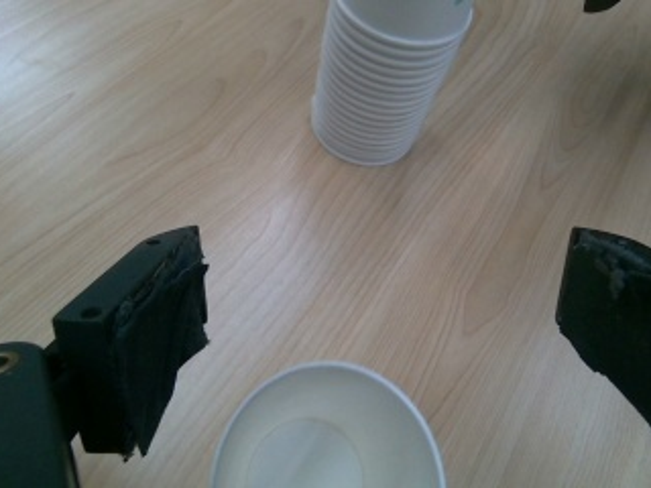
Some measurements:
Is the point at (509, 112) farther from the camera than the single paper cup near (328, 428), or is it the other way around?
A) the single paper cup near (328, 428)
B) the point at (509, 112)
B) the point at (509, 112)
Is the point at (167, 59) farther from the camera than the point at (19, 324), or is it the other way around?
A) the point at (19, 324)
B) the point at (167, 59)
B) the point at (167, 59)
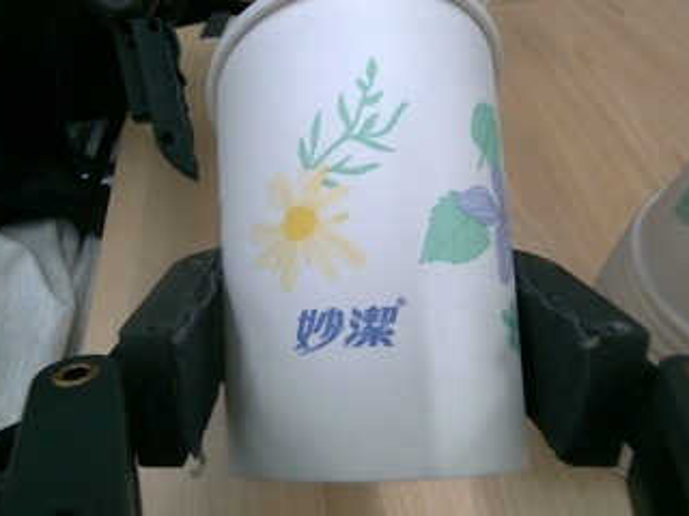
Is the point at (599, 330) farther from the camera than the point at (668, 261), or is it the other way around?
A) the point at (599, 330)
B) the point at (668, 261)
B) the point at (668, 261)
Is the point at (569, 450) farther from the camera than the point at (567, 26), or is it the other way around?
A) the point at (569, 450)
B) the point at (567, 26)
B) the point at (567, 26)
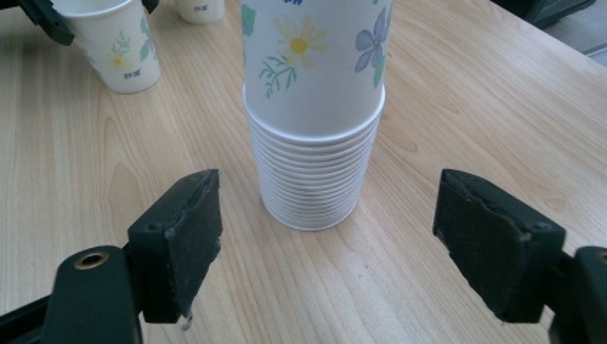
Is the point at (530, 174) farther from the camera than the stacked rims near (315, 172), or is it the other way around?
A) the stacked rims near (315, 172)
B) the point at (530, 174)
B) the point at (530, 174)
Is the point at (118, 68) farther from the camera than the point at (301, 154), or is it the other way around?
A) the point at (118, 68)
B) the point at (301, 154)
A) the point at (118, 68)
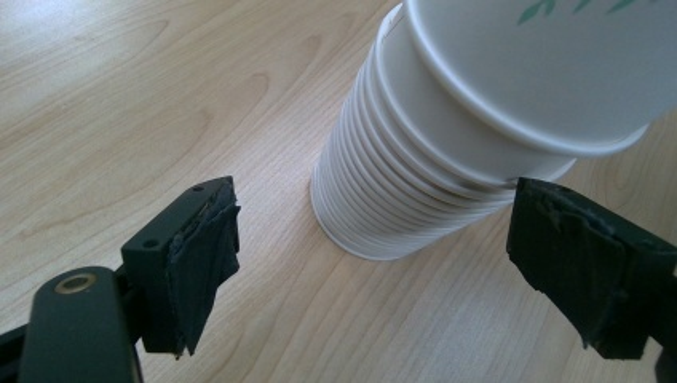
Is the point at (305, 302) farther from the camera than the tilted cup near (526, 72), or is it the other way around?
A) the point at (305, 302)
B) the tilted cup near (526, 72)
A) the point at (305, 302)
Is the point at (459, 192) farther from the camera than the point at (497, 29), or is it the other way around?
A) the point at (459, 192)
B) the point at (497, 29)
A) the point at (459, 192)
